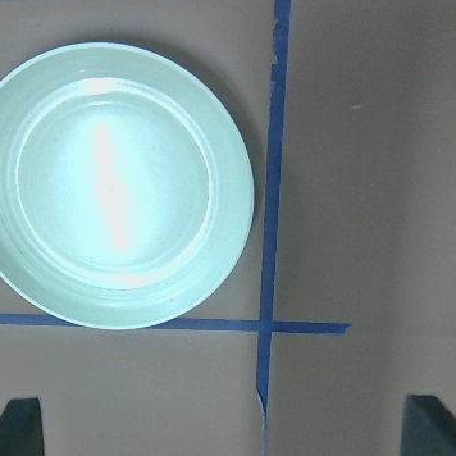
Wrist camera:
Question: Approach-axis distance from fingertips to the plate at column 109, row 177, please. Measure in inches.
Answer: approx. 10.5 inches

Question: Give me the side offset to the plate at column 109, row 177, measured from the fingertips. Measure in inches.
Answer: 2.5 inches left

